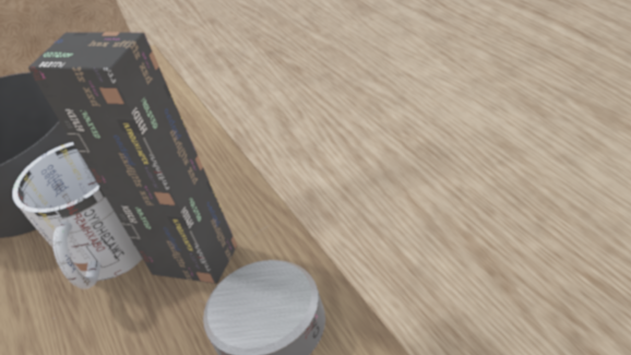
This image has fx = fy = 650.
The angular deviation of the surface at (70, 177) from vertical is 3°.
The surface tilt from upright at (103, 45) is 90°.
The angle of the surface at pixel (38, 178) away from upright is 2°.
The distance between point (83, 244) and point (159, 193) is 106 millimeters.
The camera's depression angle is 41°.
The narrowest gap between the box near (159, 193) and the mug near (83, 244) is 13 millimeters.
